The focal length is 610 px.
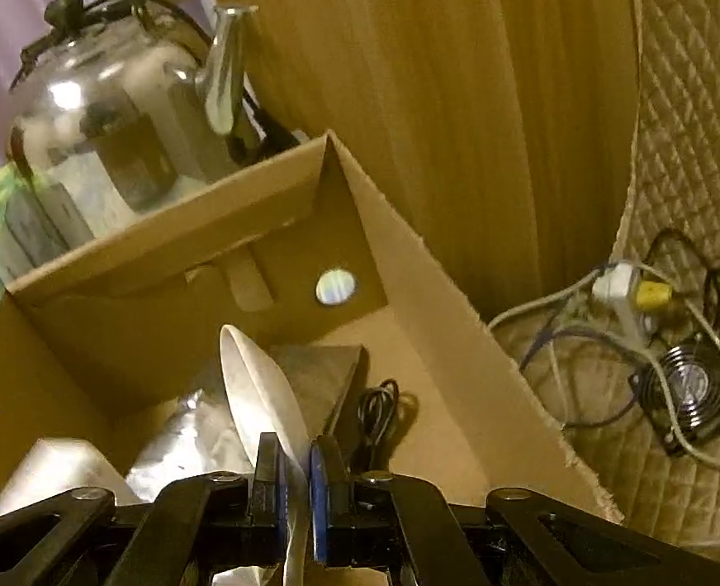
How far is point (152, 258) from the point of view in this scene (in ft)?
1.071

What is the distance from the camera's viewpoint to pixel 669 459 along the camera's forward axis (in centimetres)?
59.1

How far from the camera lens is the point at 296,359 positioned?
34.4 cm

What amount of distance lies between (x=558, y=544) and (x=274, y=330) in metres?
0.320

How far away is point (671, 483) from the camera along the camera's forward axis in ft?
1.867

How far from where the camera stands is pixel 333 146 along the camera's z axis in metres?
0.327

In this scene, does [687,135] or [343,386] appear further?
[687,135]

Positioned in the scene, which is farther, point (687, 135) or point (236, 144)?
point (687, 135)

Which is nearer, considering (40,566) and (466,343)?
(40,566)

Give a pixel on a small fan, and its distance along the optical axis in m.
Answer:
(693, 392), 0.588 m

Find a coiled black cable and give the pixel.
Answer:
[384, 412]

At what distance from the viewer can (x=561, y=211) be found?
0.846 metres

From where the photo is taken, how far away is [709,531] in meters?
0.518

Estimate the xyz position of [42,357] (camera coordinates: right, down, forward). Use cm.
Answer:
(-18.5, 3.8, 32.7)

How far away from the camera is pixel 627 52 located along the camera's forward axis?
28.52 inches

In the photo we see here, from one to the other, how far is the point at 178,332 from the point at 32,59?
33.5 centimetres

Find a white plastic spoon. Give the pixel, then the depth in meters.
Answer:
(258, 392), 0.149 meters

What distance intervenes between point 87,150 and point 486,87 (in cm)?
46.0

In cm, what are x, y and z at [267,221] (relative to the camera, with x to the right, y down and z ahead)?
(-5.0, -4.0, 33.6)

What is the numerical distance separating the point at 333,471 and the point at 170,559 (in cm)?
4.3
